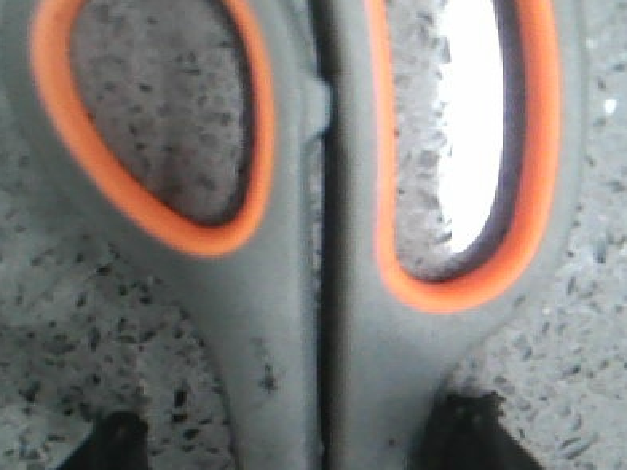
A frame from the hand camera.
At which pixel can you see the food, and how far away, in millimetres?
can't see any food
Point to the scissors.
[281, 279]
